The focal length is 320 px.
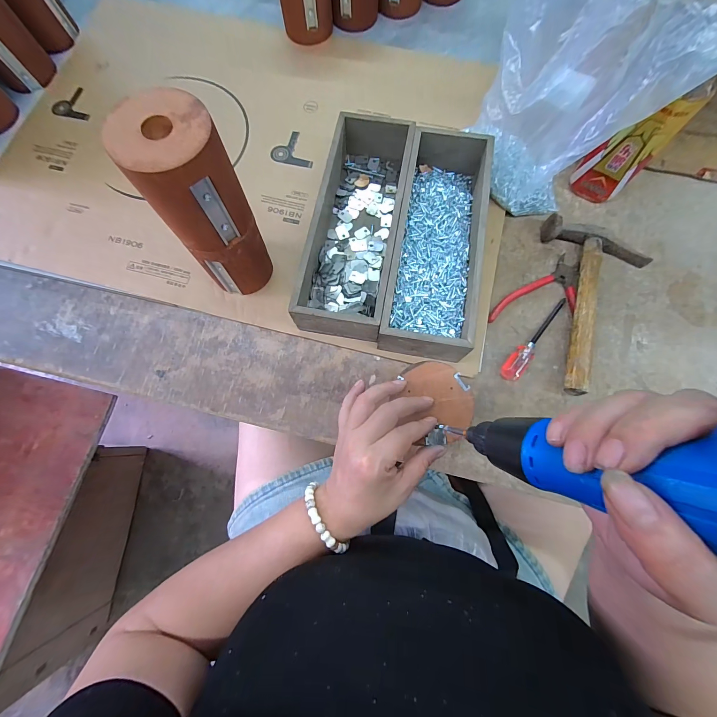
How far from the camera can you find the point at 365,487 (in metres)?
0.25

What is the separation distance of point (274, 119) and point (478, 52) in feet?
1.13

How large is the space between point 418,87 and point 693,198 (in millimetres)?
438

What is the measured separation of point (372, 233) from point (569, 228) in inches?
10.35

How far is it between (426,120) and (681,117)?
308 millimetres

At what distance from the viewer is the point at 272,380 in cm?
40.1

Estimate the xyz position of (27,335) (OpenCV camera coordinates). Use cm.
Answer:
(-42.6, -2.9, 41.3)

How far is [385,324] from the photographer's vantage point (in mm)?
341

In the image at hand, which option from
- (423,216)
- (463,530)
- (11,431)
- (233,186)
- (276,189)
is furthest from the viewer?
(11,431)

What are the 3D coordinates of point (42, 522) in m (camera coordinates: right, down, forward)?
(-0.565, 0.293, 0.573)

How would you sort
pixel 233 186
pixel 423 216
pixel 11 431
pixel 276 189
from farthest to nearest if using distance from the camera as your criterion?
pixel 11 431 > pixel 276 189 > pixel 423 216 > pixel 233 186

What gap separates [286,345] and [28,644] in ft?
3.00

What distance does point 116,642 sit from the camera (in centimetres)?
23.2

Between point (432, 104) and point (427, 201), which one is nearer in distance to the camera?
point (427, 201)

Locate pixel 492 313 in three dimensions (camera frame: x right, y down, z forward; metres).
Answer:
(0.173, -0.058, 0.411)

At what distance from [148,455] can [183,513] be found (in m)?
0.21

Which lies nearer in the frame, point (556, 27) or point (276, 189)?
point (556, 27)

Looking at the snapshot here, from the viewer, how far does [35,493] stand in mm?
593

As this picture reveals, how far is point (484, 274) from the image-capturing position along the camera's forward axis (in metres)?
0.43

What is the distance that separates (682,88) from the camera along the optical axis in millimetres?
290

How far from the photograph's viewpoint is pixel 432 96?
0.51m

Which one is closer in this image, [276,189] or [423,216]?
[423,216]

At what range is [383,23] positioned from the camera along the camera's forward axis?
544 millimetres
